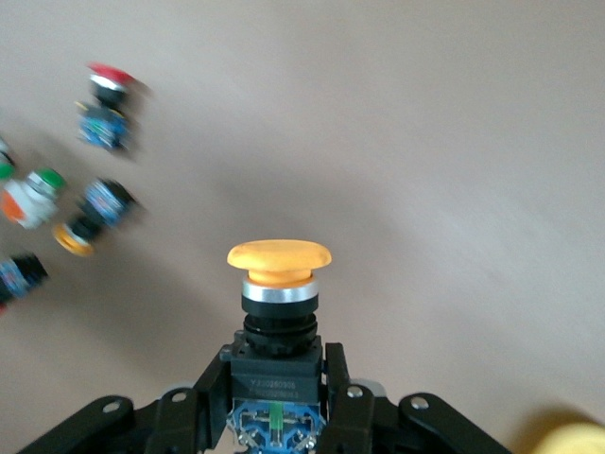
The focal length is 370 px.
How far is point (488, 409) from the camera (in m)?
0.327
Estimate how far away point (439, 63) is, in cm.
31.9
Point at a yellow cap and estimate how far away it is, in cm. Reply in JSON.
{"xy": [280, 264], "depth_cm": 12.6}
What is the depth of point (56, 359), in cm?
42.6
